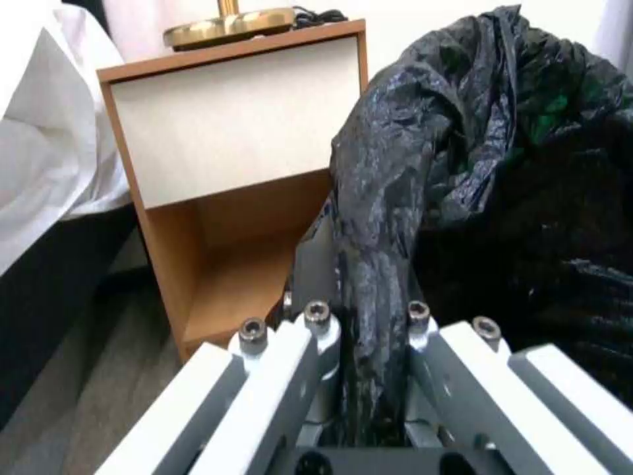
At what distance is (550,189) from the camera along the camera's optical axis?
0.190m

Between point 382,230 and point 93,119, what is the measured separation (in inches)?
14.33

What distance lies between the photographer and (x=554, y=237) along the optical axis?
7.77 inches

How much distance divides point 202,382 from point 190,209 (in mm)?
734

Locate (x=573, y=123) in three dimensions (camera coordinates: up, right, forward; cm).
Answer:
(4.7, 14.0, 17.2)

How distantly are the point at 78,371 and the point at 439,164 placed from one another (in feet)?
2.509

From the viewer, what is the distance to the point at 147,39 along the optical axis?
712 millimetres

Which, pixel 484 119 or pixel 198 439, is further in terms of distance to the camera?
pixel 484 119

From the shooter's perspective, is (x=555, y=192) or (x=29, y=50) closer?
(x=555, y=192)

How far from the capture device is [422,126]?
13.3 centimetres

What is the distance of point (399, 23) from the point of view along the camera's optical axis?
773mm

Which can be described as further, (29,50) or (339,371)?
(29,50)

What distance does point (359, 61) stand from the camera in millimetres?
484

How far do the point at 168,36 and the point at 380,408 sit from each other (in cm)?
56.1

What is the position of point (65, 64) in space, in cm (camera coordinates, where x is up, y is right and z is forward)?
(11.9, -22.6, 29.0)

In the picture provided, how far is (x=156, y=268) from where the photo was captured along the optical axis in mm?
553

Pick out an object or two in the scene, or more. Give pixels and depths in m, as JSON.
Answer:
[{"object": "bag", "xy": [372, 278], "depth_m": 0.101}]

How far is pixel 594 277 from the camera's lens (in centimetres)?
19.1
